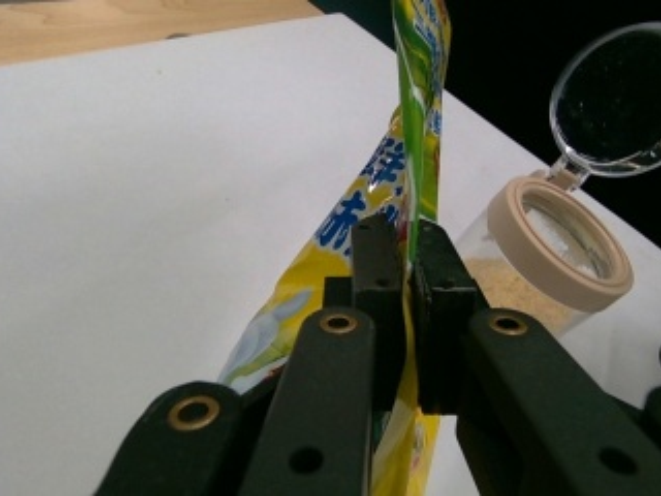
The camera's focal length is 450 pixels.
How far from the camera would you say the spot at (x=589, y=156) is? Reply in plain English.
The distance between the lens and the spot at (x=589, y=156) is 10 in.
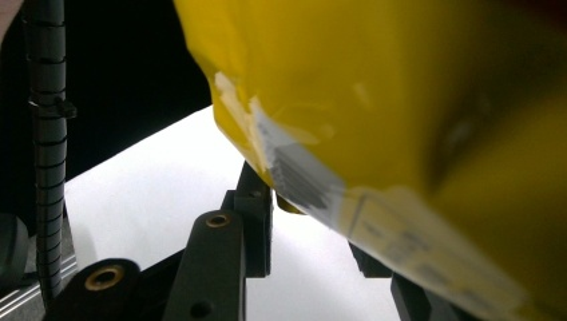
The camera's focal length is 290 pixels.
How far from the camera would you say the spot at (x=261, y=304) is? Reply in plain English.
The distance between the lens and the spot at (x=261, y=304) is 8 in.
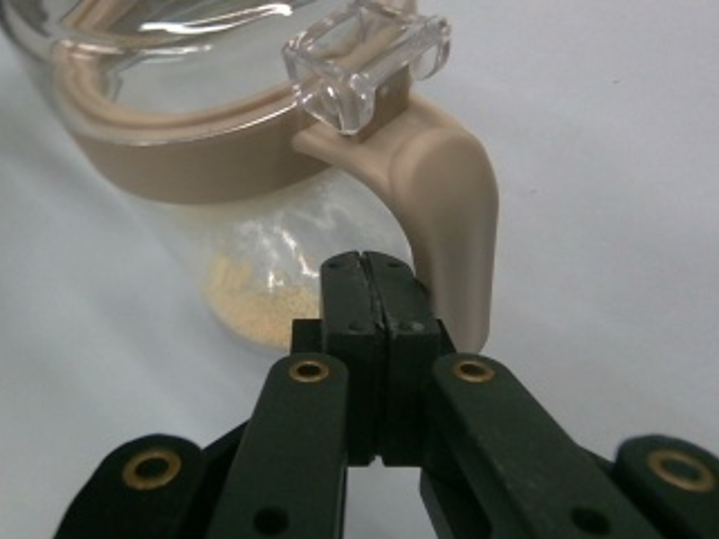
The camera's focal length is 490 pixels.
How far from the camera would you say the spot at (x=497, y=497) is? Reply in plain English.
The distance between the lens and the spot at (x=497, y=497) is 2 in.
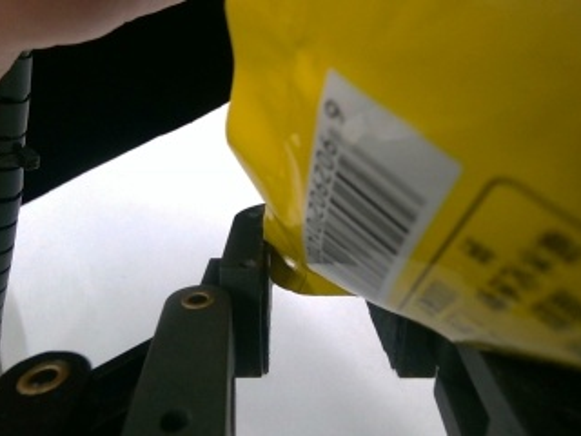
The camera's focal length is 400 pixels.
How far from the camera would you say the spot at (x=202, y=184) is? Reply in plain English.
The distance between the lens and the spot at (x=202, y=184) is 13 in.
